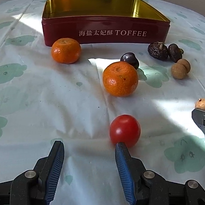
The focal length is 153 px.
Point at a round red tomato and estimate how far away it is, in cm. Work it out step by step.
Pixel: (124, 130)
Opposite edges: (109, 127), (140, 134)
Size in pixels = sqrt((140 - 109)^2 + (134 - 127)^2) = 32 px
Real size: about 2.9 cm
Distance from the camera = focal length * real size / size in pixels = 153 * 2.9 / 32 = 13.9 cm
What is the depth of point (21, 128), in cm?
14.9
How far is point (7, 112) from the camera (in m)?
0.16
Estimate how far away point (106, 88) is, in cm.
17.4
